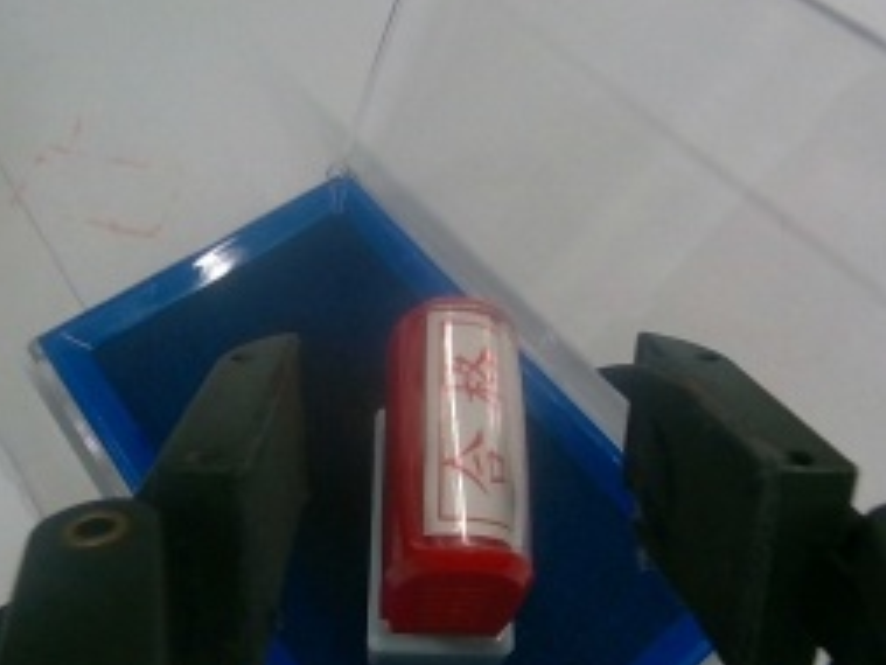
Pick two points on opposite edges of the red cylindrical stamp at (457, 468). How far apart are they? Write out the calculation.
Real size ≈ 5.0 cm
Endpoints: (457, 299), (457, 631)
Size in pixels = 631 - 299 = 332 px
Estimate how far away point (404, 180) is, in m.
0.212
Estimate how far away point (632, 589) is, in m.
0.141
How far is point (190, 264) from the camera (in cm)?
17.5
